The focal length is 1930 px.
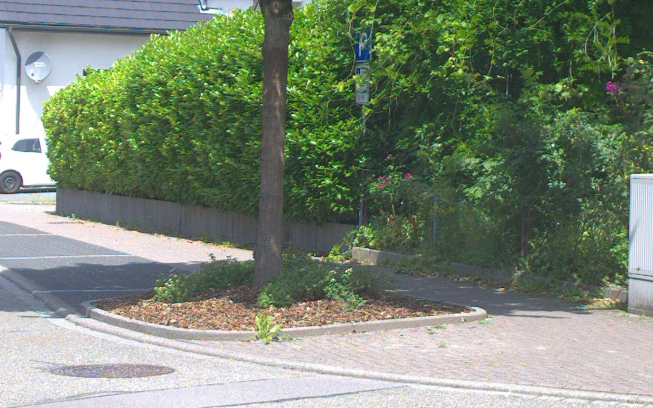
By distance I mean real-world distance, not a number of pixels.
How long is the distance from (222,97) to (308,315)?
11852mm

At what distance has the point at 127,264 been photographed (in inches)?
869

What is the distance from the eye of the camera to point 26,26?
51.8 metres

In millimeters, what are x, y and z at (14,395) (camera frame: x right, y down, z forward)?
(-1809, 1102, 11162)

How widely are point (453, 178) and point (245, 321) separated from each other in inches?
291

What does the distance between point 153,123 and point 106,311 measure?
14.5 meters

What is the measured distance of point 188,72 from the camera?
27.8 metres

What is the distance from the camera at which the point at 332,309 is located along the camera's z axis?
15.1 metres

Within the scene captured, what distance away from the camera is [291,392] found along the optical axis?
1152 centimetres

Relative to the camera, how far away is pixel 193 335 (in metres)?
14.1

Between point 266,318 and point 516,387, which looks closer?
point 516,387

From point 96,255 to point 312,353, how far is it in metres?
10.3

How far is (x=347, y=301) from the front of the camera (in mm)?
15487

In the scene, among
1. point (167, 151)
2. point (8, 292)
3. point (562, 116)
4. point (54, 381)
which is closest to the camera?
point (54, 381)

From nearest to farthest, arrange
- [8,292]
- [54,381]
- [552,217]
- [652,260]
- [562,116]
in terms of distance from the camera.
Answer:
[54,381]
[652,260]
[8,292]
[552,217]
[562,116]

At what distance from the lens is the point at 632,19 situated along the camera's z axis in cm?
2107

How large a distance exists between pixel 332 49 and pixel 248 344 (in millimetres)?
10375

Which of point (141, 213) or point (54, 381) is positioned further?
point (141, 213)

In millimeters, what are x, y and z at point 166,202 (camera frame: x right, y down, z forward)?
(-2641, -35, 31896)

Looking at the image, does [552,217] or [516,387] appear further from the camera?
[552,217]

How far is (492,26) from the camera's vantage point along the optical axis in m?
21.6

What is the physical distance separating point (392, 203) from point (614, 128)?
3061 millimetres

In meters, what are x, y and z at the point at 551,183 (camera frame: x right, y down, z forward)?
(2.20, -0.19, 18.98)
